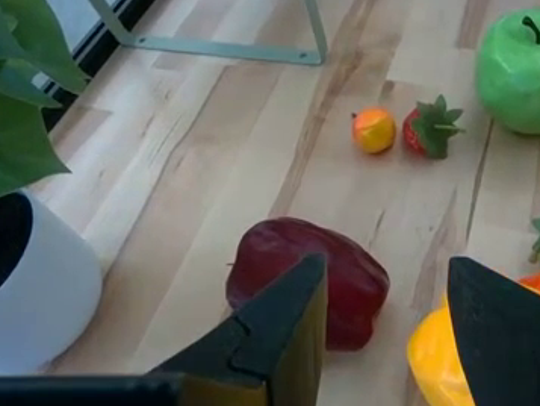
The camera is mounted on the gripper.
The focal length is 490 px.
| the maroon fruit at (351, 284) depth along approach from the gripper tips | 4.6 inches |
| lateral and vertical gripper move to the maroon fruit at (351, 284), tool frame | 0.3 inches to the left and 2.8 inches down |
